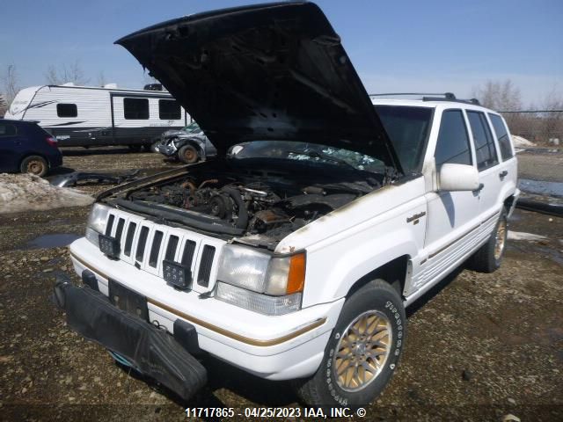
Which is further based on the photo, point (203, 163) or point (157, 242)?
point (203, 163)

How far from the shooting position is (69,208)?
24.6ft

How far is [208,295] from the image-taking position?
7.15 feet

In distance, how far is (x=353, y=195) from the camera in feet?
9.07

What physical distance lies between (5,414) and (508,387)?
3178mm

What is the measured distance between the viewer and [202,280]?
2213 millimetres

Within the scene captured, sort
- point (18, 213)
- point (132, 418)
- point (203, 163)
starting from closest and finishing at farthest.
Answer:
1. point (132, 418)
2. point (203, 163)
3. point (18, 213)

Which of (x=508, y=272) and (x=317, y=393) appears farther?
(x=508, y=272)

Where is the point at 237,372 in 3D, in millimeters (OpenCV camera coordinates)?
(-303, 1124, 2904)

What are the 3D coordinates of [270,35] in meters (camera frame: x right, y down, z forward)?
(-0.07, -1.05, 2.49)

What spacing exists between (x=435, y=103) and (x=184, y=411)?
2991 mm

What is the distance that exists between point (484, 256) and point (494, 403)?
2.34m

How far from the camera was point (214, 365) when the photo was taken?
2977 mm

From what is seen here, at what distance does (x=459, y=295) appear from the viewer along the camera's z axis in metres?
4.22

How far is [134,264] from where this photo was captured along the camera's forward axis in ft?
8.49

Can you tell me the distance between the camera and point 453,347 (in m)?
3.27

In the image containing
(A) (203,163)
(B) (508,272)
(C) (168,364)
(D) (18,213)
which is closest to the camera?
(C) (168,364)

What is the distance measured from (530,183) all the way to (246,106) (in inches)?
403

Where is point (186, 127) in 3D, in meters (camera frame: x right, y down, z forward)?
(-3.48, -3.06, 15.35)

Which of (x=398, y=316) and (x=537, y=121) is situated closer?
(x=398, y=316)

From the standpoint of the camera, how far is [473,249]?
406 centimetres

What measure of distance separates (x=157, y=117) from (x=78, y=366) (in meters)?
17.1

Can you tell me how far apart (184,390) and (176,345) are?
0.23 m
